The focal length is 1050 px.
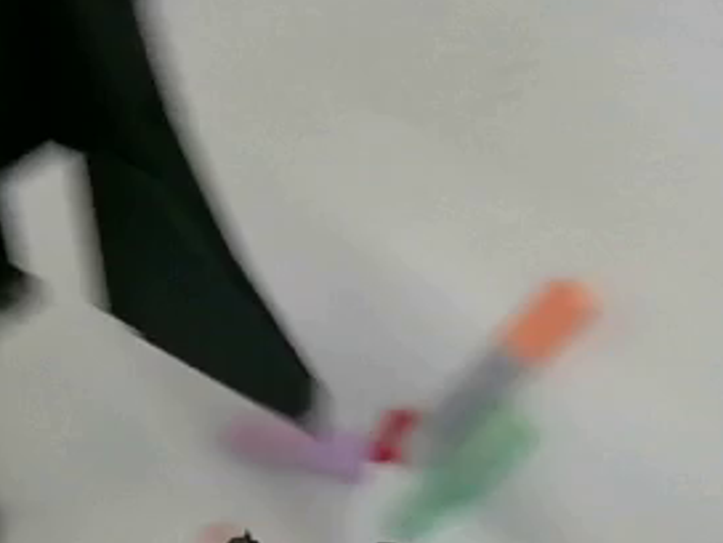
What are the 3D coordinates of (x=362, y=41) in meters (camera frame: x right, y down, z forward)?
(0.000, -0.144, 0.691)

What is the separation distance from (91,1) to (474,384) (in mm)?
341

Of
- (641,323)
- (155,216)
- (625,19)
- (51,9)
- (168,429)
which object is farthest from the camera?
(168,429)

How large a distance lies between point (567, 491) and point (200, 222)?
0.952 feet

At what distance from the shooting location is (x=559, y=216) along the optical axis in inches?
21.54

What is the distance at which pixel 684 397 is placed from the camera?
18.36 inches

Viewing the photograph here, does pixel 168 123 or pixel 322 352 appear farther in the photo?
pixel 322 352

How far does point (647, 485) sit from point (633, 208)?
0.141m

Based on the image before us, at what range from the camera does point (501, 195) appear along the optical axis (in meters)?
0.574

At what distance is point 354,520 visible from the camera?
0.531 meters

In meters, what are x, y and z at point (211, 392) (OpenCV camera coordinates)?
(-0.091, 0.074, 0.628)

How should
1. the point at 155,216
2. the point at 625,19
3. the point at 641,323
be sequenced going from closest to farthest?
the point at 155,216, the point at 641,323, the point at 625,19

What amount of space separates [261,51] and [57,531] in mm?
351

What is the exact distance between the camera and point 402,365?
559 millimetres

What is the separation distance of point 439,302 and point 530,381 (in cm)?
8.0

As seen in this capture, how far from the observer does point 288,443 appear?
0.579 meters

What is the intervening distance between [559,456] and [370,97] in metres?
0.276

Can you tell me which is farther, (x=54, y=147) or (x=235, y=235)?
(x=235, y=235)

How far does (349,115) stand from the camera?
667mm

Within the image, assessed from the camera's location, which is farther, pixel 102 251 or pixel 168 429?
pixel 168 429

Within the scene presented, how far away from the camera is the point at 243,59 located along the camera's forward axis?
2.468ft

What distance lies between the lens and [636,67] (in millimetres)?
562

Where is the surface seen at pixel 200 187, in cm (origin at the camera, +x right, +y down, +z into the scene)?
(-3.7, -1.9, 24.5)
